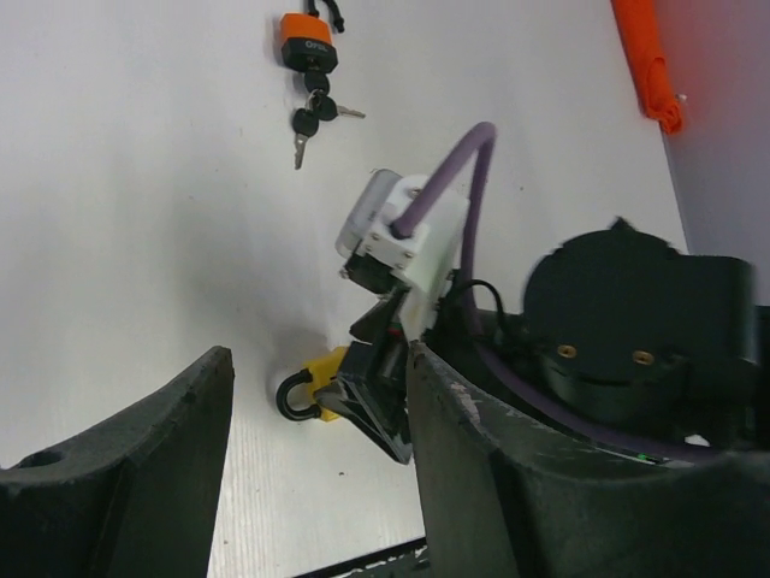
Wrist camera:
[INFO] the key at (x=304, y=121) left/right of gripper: left
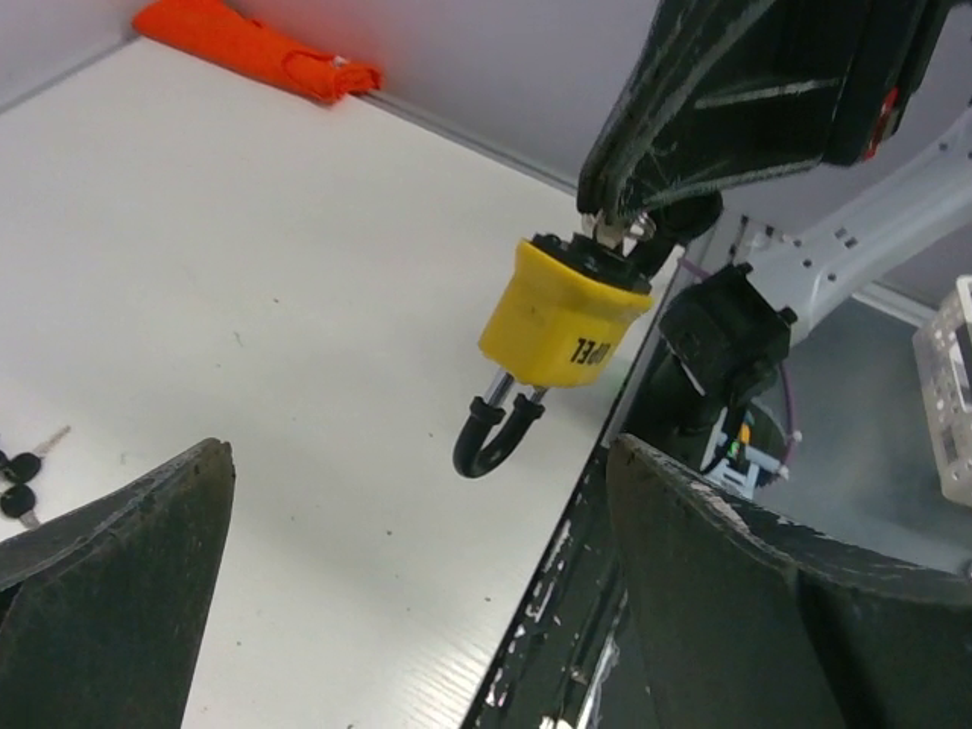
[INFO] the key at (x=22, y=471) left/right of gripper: left
